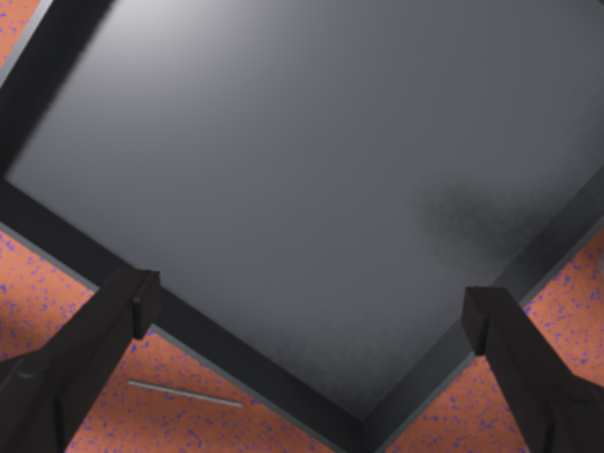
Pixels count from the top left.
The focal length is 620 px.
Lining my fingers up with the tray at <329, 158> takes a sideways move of 0.5cm right.
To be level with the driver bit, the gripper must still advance 23.1cm.
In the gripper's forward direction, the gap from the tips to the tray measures 22.7cm.
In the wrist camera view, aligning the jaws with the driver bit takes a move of 9.0cm left and 17.7cm down.
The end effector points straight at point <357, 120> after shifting 2.1cm right and 0.3cm up.
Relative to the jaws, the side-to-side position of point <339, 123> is 1.0cm right.
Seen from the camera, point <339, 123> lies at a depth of 35.5cm.
